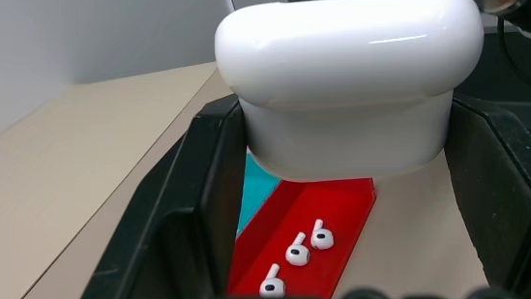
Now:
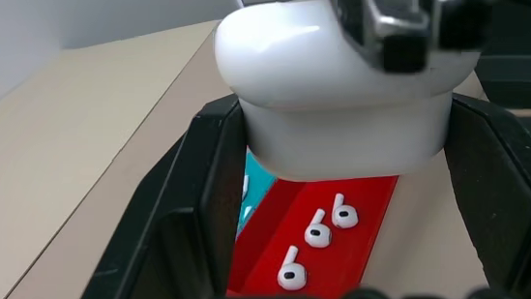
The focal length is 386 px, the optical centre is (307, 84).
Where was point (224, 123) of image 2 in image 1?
on the gripper
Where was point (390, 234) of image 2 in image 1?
[362, 255]
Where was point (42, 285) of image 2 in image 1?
[34, 297]
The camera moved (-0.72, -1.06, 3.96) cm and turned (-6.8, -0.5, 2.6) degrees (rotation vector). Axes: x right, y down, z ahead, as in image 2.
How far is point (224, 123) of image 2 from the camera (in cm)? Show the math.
In image 1: it moves with the camera, so can't triangulate
Estimated depth ~ 8.0 cm
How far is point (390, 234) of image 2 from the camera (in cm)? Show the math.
In image 1: (362, 255)
Lens distortion: small
Corrected for the turn = (362, 255) rotated by (6.8, 0.5, -2.6) degrees = (369, 200)
Shift in y = 200 - 234 = -34 px
Pixels from centre = 200 - 84 = 116 px
Depth = (focal length * move down - pixels from centre * move ahead) / shift = (386 * (-1.06) - 116 * 3.96) / (-34) = (-409.16 - 459.36) / (-34) = -868.52 / (-34) = 25.5 cm
